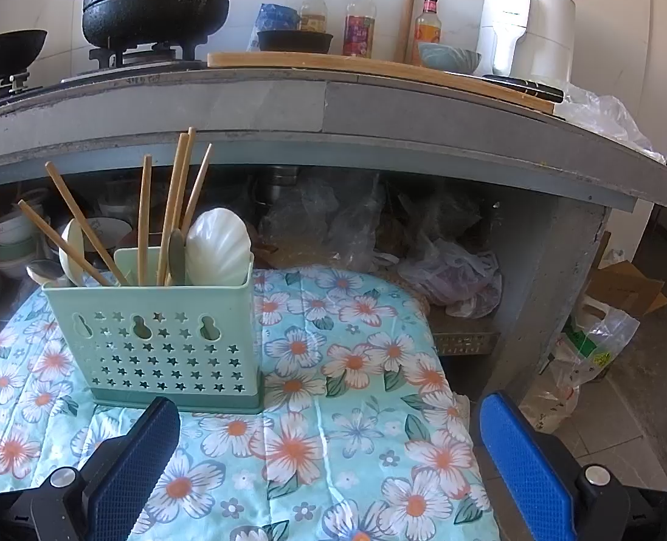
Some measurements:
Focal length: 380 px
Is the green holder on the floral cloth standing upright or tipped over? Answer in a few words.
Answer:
Standing upright
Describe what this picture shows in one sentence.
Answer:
A gripper with blue pads faces a green utensil holder on a blue floral cloth, in front of a kitchen counter with a black pan, bottles and bowls on top and plastic bags stored underneath.
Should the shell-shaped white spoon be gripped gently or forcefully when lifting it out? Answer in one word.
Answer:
Gently
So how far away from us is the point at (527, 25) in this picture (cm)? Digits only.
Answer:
54.8
